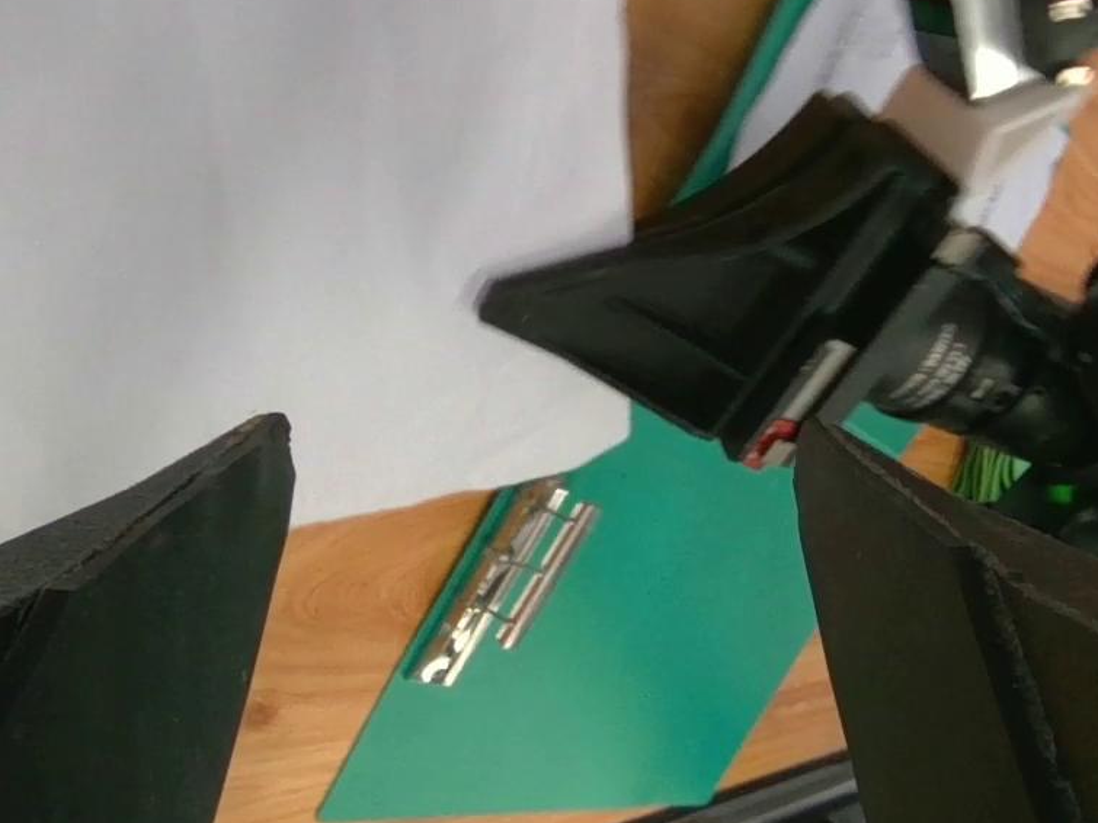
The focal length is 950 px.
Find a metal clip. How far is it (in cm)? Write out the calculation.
Location: (511, 572)
Edges: (440, 686), (563, 487)
Apparent size = √((563 − 440)² + (686 − 487)²) = 234 px
Real size ≈ 10.0 cm
Distance = focal length × real size / apparent size = 950 × 10.0 / 234 = 40.6 cm
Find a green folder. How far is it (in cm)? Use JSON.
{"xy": [588, 720], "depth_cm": 48.8}
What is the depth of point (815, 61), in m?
0.407
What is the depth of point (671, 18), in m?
0.357
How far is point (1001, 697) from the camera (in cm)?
8.3
